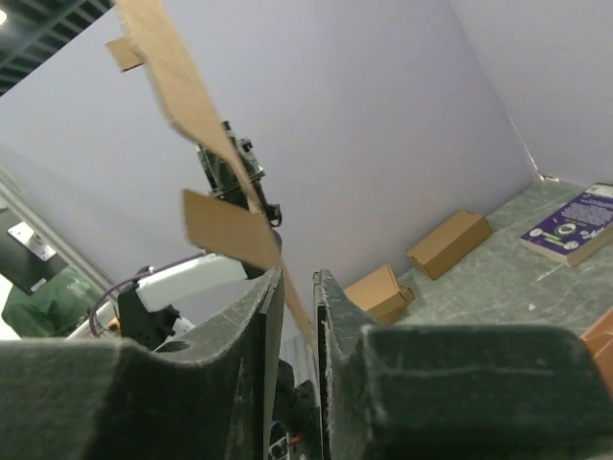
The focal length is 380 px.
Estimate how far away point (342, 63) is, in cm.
83.4
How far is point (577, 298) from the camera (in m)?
0.614
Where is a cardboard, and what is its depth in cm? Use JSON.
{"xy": [466, 229], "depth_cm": 86.8}
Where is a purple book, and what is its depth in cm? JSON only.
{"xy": [579, 227], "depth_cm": 70.2}
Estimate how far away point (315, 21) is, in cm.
79.9
